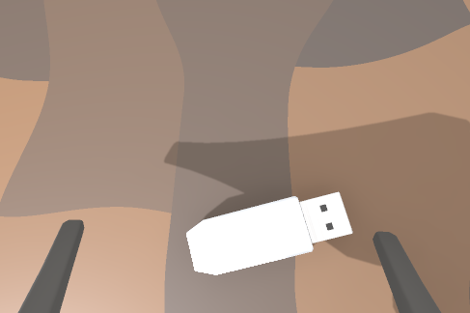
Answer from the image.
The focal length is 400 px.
How far forward is point (x=102, y=56), measured from the fingertips along where the gripper points in cm? Answer: 6
Camera view: the plug @ (x=265, y=233) left or right of the gripper? Answer: right
How far must the jaws travel forward to reach the level of point (x=119, y=198) in cm? Answer: 2
Checking alignment with point (x=119, y=198): does the arm go left or right? Answer: left
